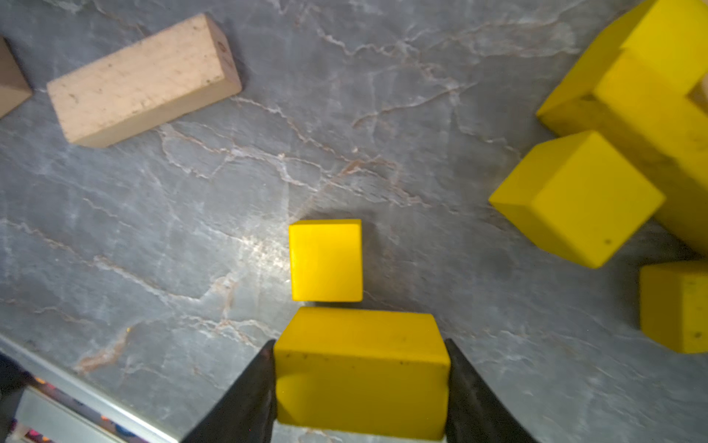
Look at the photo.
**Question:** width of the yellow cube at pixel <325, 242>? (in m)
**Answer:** 0.029

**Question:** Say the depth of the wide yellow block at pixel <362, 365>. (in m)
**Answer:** 0.082

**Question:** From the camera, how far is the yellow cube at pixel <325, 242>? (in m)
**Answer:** 0.099

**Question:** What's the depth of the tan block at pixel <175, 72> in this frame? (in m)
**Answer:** 0.098

